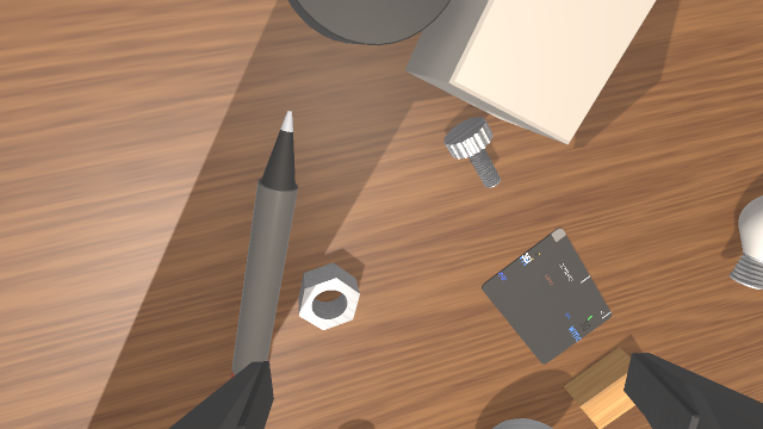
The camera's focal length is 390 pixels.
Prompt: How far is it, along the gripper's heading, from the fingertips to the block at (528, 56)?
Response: 1.0 inches.

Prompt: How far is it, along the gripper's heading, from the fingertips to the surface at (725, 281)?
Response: 5.1 inches.

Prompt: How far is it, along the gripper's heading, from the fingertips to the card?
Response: 4.0 inches.

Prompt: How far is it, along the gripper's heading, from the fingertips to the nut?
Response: 2.8 inches.

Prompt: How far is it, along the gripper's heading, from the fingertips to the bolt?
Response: 2.4 inches.

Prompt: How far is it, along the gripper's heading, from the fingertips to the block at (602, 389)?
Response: 4.0 inches.

